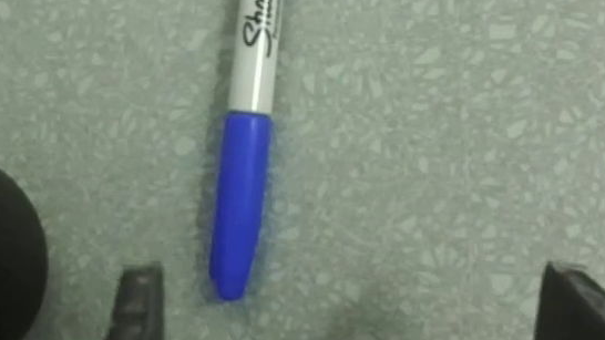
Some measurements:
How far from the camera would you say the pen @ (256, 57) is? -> 8.9 in
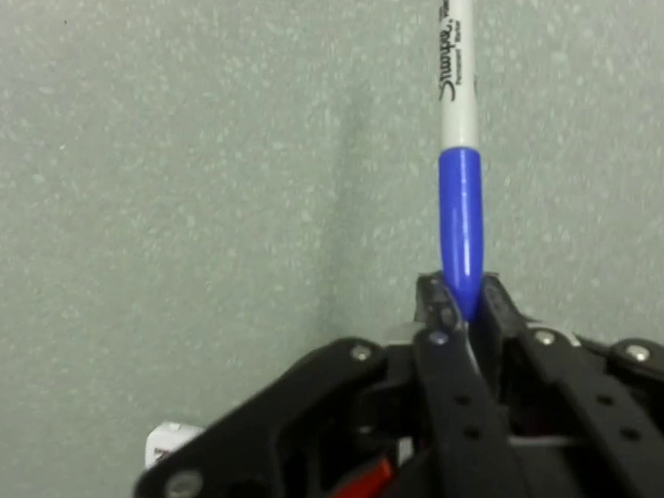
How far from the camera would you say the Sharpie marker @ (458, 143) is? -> 6.5 in
